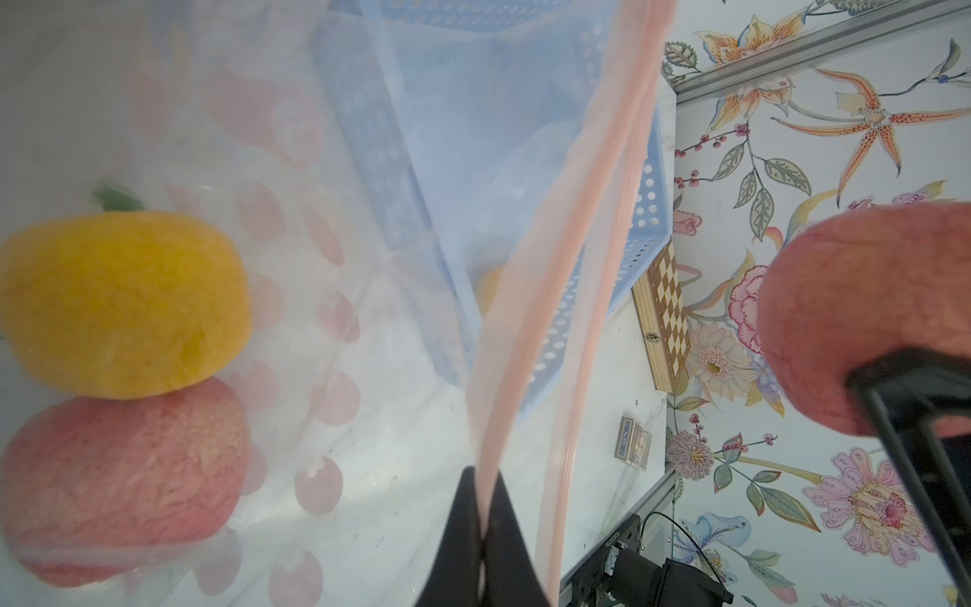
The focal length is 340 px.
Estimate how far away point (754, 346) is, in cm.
63.2
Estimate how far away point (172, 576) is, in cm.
16.0
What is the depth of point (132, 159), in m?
0.150
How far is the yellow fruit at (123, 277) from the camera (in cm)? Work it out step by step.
Physical span ≈ 6.3 cm
Endpoints: (122, 212), (127, 398)
Apparent span = √((127 - 122)² + (398 - 212)²) = 186 px
Distance from the camera = focal length × physical span / apparent span = 340 × 6.3 / 186 = 11.5 cm
